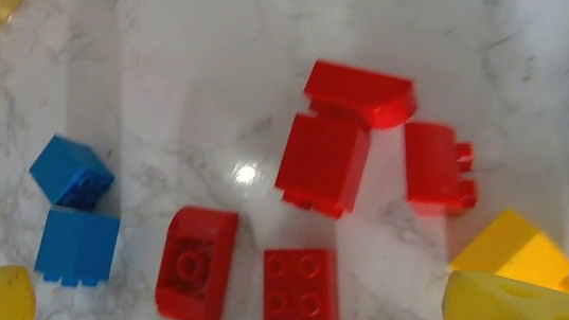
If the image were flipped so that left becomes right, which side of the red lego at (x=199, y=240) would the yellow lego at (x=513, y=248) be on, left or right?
left

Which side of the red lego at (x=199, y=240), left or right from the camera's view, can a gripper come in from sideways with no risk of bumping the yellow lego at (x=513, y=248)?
left

